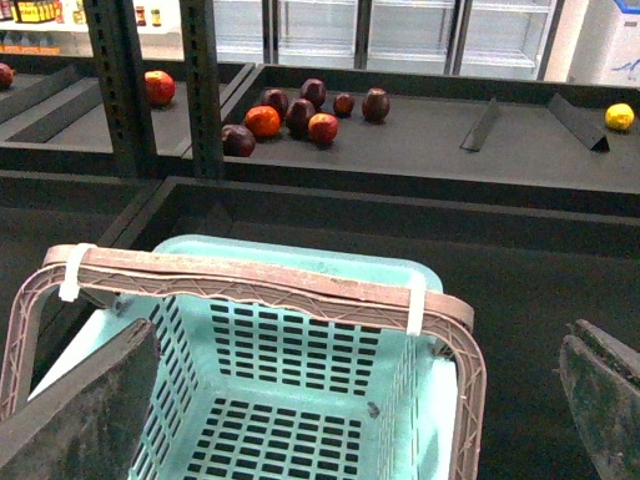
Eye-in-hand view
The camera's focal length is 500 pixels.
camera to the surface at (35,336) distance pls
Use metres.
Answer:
0.318m
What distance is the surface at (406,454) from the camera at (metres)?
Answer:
0.396m
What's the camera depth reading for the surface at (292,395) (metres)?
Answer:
0.578m
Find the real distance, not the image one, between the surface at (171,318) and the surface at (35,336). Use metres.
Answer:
0.197m
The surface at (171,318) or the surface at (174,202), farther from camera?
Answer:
The surface at (174,202)
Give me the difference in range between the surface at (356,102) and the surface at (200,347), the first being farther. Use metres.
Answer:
0.956m
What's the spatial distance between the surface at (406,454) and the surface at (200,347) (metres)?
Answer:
0.266m
